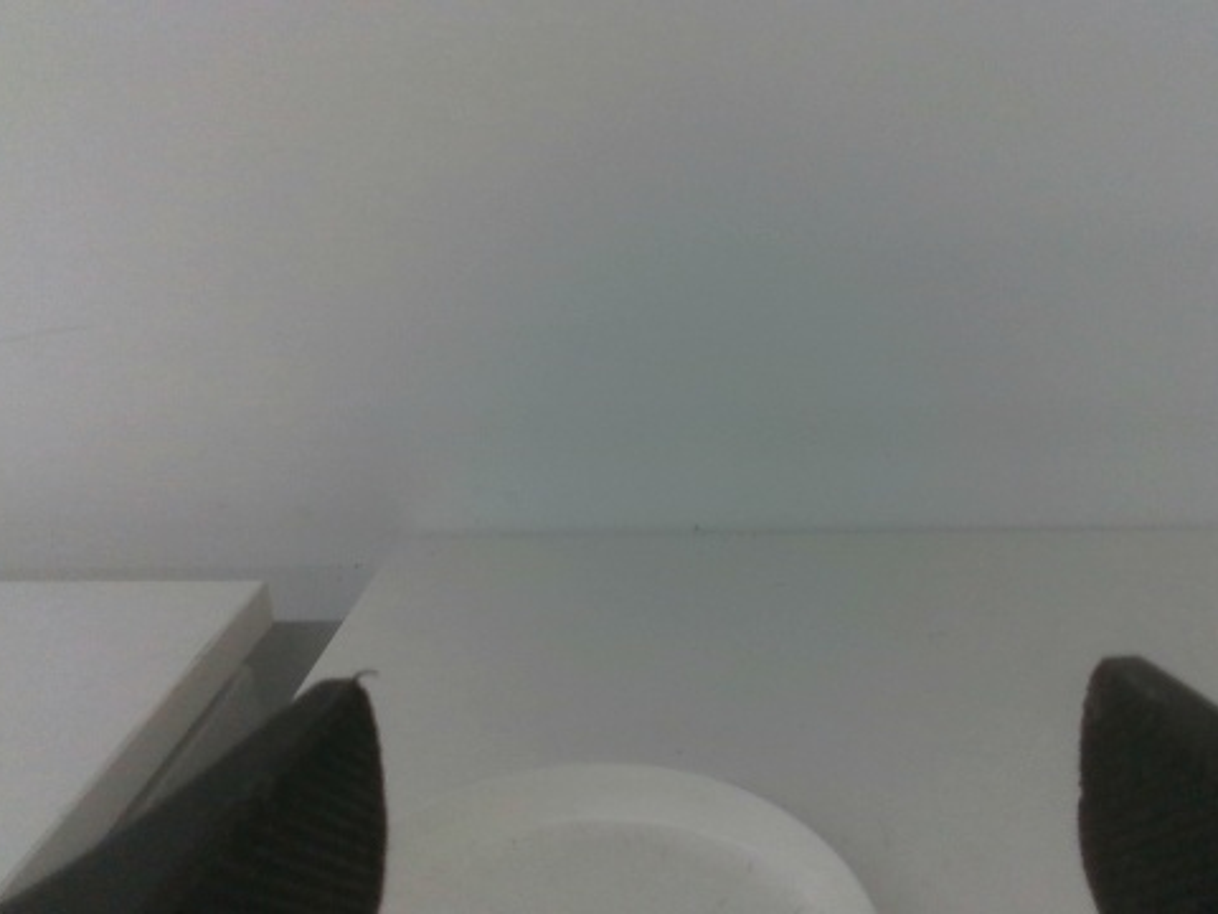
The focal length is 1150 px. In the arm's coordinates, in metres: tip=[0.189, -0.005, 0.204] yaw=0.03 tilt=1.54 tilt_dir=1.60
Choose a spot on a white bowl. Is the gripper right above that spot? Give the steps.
White bowl: pixel (622, 851)
Going straight down, the gripper lands: below the picture
Offset right in the picture ≈ -0.028 m
Offset up in the picture ≈ 0.226 m
Picture right, in the arm's axes = (cos(yaw), sin(yaw)) = (cos(0.03), sin(0.03)) = (1.000, 0.030)
Picture up, in the arm's axes = (-sin(yaw), cos(yaw)) = (-0.030, 1.000)
Move = offset right × picture right + offset up × picture up = -0.028 × (1.000, 0.030) + 0.226 × (-0.030, 1.000) = (-0.035, 0.225) m
Goal = tip + move = (0.189, -0.005) + (-0.035, 0.225) = (0.154, 0.220) m
Distance to move = √((-0.035)² + 0.225²) = 0.228 m
Lined up (within 0.02 m)? 0.228 ≥ 0.02, so no
